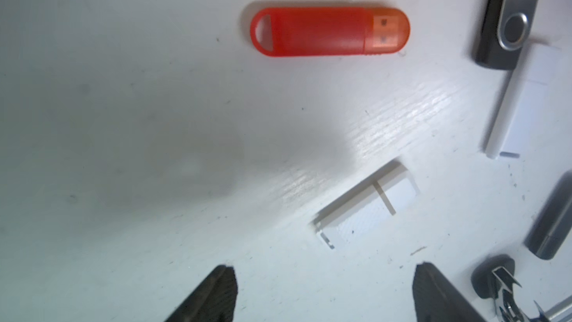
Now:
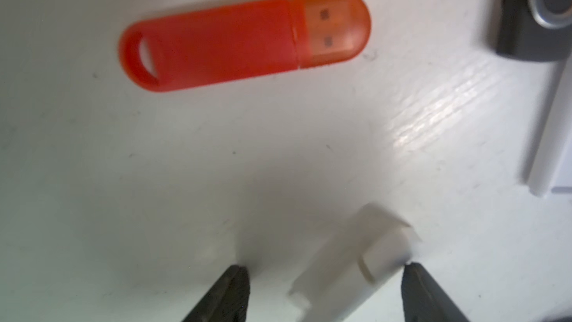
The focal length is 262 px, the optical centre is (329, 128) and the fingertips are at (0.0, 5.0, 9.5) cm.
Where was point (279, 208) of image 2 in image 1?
[325, 153]
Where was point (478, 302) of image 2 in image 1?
[447, 239]
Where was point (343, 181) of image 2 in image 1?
[371, 138]
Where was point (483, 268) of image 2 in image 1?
[453, 212]
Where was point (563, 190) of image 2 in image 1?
[506, 154]
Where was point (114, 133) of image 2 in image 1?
[220, 82]
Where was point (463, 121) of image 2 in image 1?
[451, 104]
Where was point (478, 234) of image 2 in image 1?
[453, 186]
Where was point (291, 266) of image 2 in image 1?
[322, 195]
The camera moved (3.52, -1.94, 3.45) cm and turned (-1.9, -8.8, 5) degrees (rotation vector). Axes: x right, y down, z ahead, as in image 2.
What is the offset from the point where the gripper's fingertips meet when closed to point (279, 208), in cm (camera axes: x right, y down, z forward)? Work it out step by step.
Same point in image 1: (325, 153)
Lens distortion: small
With the camera's turn undone = (325, 153) rotated by (1.9, 8.8, -5) degrees = (367, 143)
Disparity in x = 367 - 279 = 88 px
Pixels from centre = 367 - 329 = 38 px
Depth = (focal length * move right - pixels from centre * move ahead) / disparity = (262 * 3.52 - 38 * 3.45) / 88 = (922.24 - 131.1) / 88 = 791.14 / 88 = 9.0 cm
Right of the camera = (x - centre x) * depth / focal length = (279 - 329) * 9.0 / 262 = -1.7 cm
Down from the camera = (y - centre y) * depth / focal length = (208 - 128) * 9.0 / 262 = 2.7 cm
From the fingertips = (right, down, depth) - fingertips = (-1.7, 2.7, 9.0) - (0.0, 5.0, 9.5) = (-1.7, -2.3, -0.5) cm
Is that point where the fingertips would close? no
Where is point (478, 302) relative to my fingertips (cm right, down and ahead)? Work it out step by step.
Same point in image 1: (447, 239)
Lens distortion: small
With the camera's turn undone = (447, 239) rotated by (1.9, 8.8, -5) degrees = (507, 225)
Disparity in y = 225 - 302 = -77 px
Pixels from centre = 225 - 128 = 97 px
Depth = (focal length * move down - pixels from centre * move ahead) / disparity = (262 * (-1.94) - 97 * 3.45) / (-77) = (-508.28 - 334.65) / (-77) = -842.93 / (-77) = 10.9 cm
Right of the camera ≈ 6.2 cm
Down from the camera ≈ 6.8 cm
From the fingertips = (right, down, depth) - fingertips = (6.2, 6.8, 10.9) - (0.0, 5.0, 9.5) = (6.2, 1.8, 1.4) cm
Is that point where the fingertips would close? no
